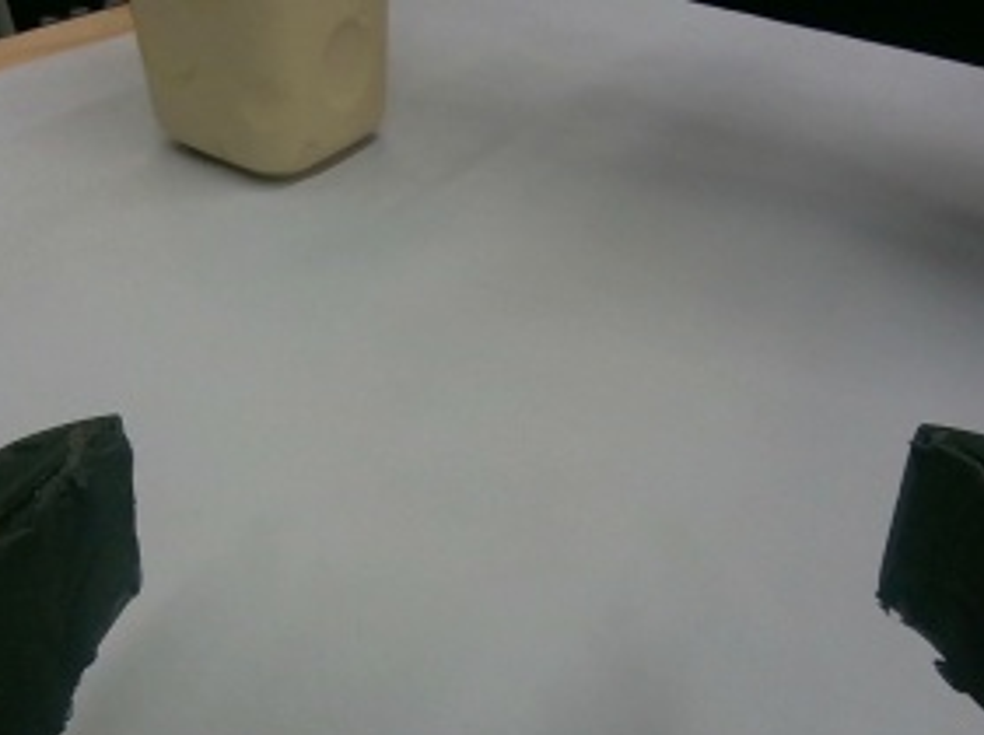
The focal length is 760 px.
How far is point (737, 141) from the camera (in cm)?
37.5
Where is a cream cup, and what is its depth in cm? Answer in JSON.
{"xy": [267, 82], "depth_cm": 28.4}
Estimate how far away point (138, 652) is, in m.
0.165
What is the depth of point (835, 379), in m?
0.247
